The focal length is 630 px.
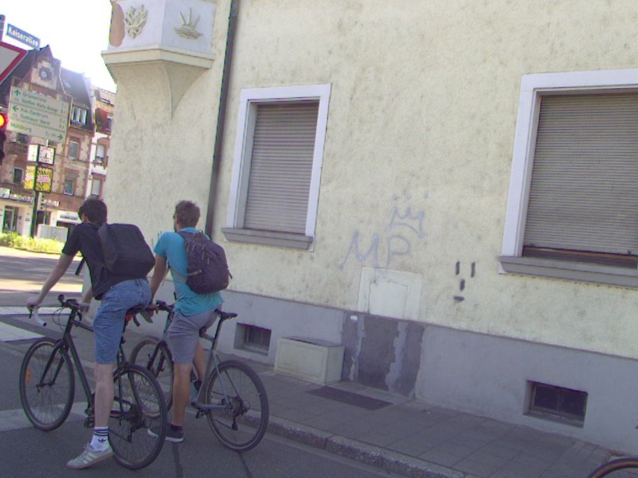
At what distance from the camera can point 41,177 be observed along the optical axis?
3425 cm

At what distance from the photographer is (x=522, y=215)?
6.70 m

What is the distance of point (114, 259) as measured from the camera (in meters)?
4.33

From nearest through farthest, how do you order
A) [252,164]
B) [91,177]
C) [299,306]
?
1. [299,306]
2. [252,164]
3. [91,177]

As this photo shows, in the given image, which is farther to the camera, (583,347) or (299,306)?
(299,306)

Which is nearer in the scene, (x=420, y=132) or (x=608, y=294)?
(x=608, y=294)

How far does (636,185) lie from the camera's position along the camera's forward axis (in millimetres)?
6225

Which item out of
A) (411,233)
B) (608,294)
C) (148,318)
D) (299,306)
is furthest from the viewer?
(299,306)

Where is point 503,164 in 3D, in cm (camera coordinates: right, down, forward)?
(201, -78, 681)

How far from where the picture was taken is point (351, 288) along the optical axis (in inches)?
307

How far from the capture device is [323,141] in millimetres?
8171

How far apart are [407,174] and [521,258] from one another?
1.64 metres

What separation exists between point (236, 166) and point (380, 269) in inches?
108

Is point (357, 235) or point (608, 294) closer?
point (608, 294)

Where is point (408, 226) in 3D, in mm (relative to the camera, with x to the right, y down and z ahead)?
(1065, -137, 7421)

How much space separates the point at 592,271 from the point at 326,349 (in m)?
3.03

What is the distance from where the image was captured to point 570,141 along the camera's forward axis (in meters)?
6.64

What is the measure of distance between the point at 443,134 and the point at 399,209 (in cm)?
98

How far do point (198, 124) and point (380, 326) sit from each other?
4.18 m

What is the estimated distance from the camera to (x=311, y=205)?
26.9ft

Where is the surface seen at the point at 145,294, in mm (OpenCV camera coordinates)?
(-1191, 375, 4434)

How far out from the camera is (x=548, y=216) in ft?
21.9

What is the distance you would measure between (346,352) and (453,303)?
1.46m
